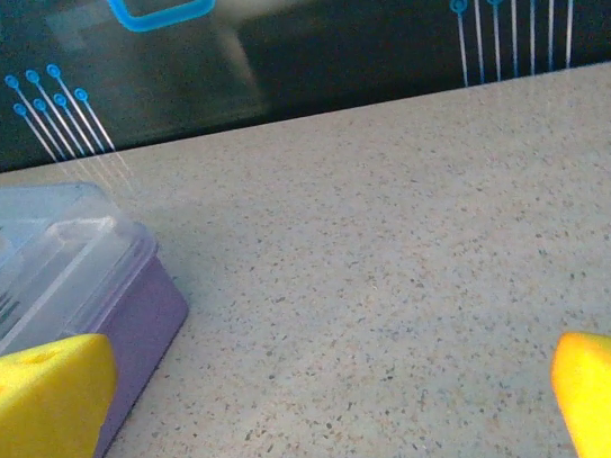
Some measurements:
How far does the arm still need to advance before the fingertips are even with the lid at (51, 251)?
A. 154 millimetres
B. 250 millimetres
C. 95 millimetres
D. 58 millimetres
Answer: A
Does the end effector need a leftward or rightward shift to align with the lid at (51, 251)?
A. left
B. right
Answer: A
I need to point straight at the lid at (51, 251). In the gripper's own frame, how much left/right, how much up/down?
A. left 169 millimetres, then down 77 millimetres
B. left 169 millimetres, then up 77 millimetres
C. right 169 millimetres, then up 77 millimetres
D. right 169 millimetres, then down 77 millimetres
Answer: A
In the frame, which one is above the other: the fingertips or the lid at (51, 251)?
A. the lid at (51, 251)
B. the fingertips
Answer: A
